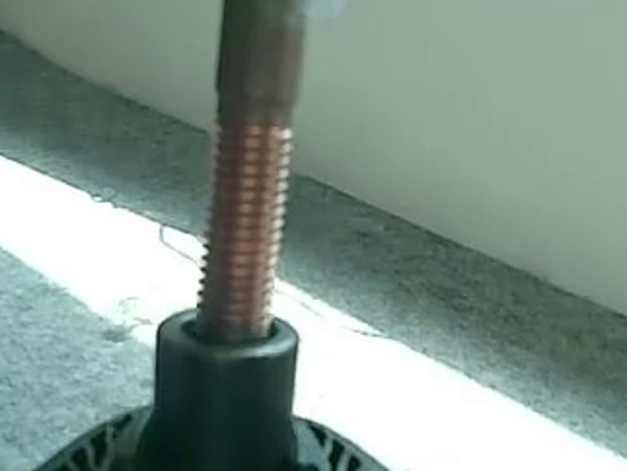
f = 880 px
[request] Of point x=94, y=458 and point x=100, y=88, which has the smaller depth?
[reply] Looking at point x=94, y=458 and point x=100, y=88, what sits nearer the lens is point x=94, y=458.
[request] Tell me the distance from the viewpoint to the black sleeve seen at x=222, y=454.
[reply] In this image, the depth of the black sleeve seen at x=222, y=454 is roughly 11.4 centimeters.
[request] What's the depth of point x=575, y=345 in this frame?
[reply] Point x=575, y=345 appears at a camera distance of 45.3 centimeters.
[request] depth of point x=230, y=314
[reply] From the look of it, point x=230, y=314 is 11.4 centimeters from the camera.
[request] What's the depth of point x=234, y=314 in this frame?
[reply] The scene depth at point x=234, y=314 is 11.4 centimeters.
